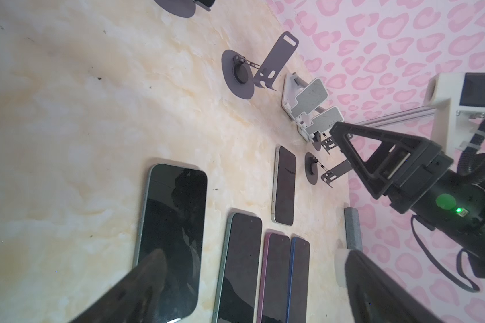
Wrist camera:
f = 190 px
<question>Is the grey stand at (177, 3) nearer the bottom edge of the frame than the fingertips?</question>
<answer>no</answer>
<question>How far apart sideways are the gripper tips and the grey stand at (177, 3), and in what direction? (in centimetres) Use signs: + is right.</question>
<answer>-10.9</answer>
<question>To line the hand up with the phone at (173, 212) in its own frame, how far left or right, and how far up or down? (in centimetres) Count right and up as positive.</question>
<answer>(-8.9, -6.3)</answer>
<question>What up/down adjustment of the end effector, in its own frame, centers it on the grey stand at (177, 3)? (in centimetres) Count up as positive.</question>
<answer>13.8</answer>
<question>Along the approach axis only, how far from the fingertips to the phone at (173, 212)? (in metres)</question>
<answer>0.096</answer>
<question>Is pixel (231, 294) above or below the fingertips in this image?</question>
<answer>below</answer>
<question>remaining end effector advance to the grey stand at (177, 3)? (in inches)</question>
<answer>10.3</answer>
